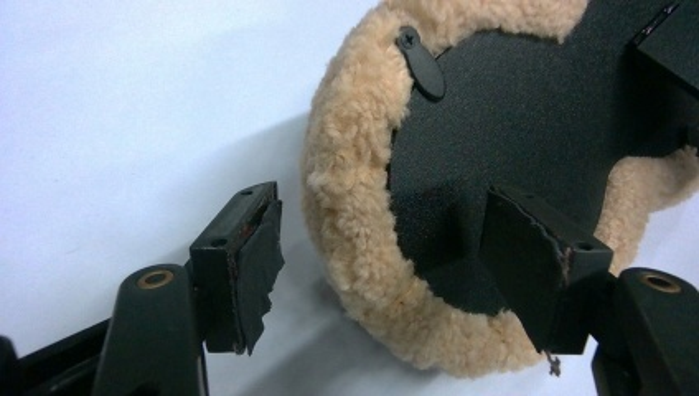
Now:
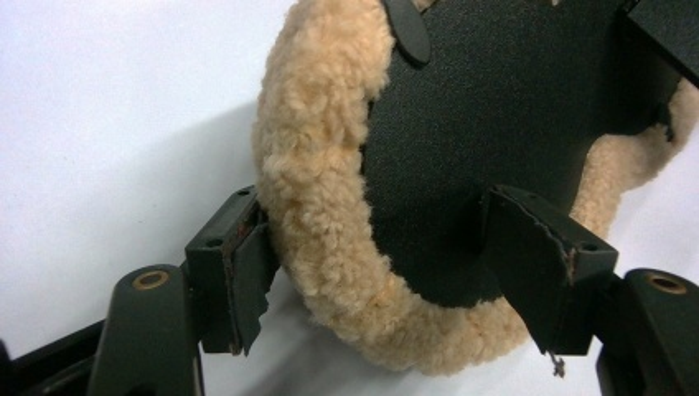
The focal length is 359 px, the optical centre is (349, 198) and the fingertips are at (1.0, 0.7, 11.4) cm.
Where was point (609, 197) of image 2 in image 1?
[634, 215]
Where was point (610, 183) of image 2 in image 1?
[634, 202]
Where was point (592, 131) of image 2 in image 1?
[612, 153]
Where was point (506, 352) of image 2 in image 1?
[533, 363]
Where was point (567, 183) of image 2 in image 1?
[589, 202]
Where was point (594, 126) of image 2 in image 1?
[614, 148]
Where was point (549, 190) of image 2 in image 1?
[570, 208]
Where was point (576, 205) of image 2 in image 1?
[600, 223]
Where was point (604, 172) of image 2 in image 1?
[626, 191]
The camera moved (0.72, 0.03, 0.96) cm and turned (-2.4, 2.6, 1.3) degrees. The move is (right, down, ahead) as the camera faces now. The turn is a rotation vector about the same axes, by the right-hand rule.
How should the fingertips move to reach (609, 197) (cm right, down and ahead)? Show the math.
Match in image 1: (634, 215)
Lens distortion: small
With the camera's turn undone = (634, 215) rotated by (2.4, -2.6, -1.3) degrees = (608, 194)
Parallax in y = 194 - 197 = -3 px, too small to triangulate
Depth ≈ 13.9 cm
Right of the camera = (x - centre x) · depth / focal length = (609 - 349) · 13.9 / 359 = 10.1 cm
Down from the camera = (y - centre y) · depth / focal length = (197 - 198) · 13.9 / 359 = 0.0 cm
Offset = (right, down, depth) - fingertips = (10.1, 0.0, 13.9) - (1.0, 0.7, 11.4) = (9.1, -0.7, 2.5) cm
Between the fingers? no
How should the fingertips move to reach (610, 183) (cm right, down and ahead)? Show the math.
Match in image 1: (634, 202)
Lens distortion: small
With the camera's turn undone = (634, 202) rotated by (2.4, -2.6, -1.3) degrees = (608, 181)
Parallax in x = 608 - 610 = -2 px, too small to triangulate
Depth ≈ 13.8 cm
Right of the camera ≈ 10.2 cm
Down from the camera ≈ -0.6 cm
Offset = (right, down, depth) - fingertips = (10.2, -0.6, 13.8) - (1.0, 0.7, 11.4) = (9.2, -1.3, 2.4) cm
Between the fingers? no
